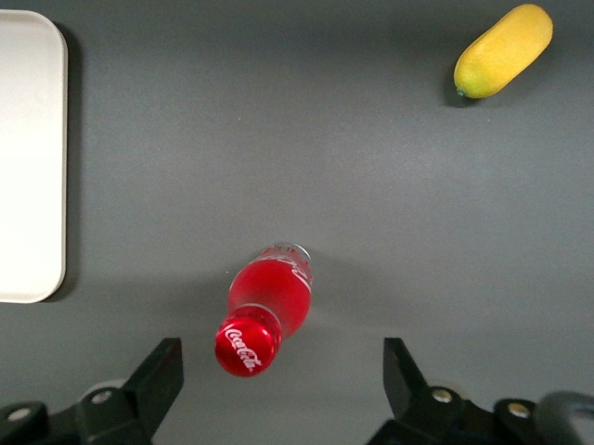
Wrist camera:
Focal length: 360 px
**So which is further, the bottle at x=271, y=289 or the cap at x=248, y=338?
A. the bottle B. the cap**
A

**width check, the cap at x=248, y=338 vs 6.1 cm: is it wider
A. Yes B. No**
B

